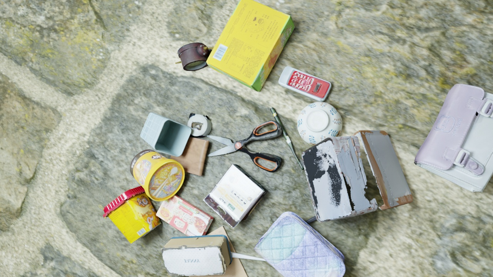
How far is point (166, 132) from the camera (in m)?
0.94
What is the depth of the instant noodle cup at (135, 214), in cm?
98.4
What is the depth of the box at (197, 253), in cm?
90.5
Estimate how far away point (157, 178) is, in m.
0.91
